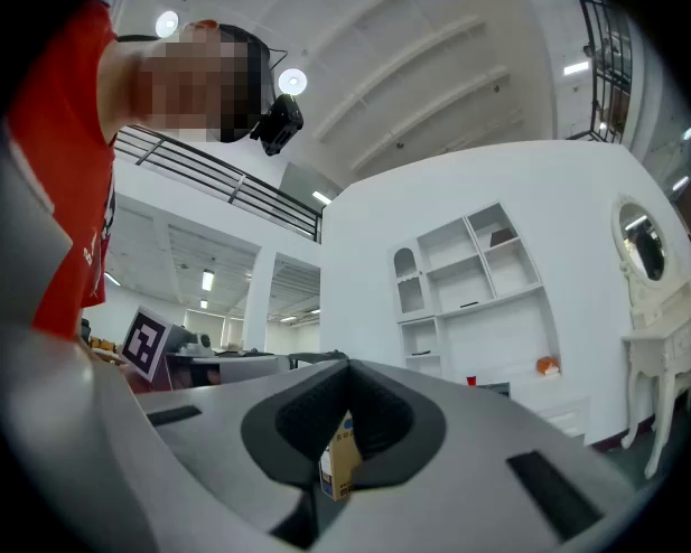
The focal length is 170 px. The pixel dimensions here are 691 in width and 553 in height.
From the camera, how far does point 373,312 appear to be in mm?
1649

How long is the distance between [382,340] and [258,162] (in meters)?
3.608

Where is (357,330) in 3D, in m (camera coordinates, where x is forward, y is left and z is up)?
(1.722, -0.127, -0.571)

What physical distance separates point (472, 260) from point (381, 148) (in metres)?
4.165

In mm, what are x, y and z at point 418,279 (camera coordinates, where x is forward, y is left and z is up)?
(1154, -523, -22)

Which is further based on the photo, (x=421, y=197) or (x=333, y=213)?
(x=333, y=213)

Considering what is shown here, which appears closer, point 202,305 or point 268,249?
point 268,249

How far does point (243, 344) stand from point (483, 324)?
2096 millimetres

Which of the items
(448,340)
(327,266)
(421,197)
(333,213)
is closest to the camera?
(448,340)

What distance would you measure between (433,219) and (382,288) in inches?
32.83

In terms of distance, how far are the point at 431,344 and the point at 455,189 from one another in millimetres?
1426

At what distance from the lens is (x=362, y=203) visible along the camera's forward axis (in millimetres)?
2328

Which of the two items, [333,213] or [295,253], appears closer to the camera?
[295,253]

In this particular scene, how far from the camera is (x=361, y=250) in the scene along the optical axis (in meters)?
2.045

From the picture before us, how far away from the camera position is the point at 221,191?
1916 millimetres

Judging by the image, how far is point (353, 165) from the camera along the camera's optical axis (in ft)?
13.877

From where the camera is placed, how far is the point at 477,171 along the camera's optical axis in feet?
3.896

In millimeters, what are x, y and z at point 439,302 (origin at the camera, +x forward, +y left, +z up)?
(1163, -707, -202)

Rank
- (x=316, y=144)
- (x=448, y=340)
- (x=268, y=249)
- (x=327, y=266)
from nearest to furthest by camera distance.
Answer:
(x=448, y=340)
(x=268, y=249)
(x=327, y=266)
(x=316, y=144)

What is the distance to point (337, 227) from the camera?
8.508ft

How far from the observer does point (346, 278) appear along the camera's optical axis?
208.7 cm

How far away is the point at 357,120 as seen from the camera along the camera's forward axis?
10.387 feet

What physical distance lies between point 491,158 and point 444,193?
61.8cm
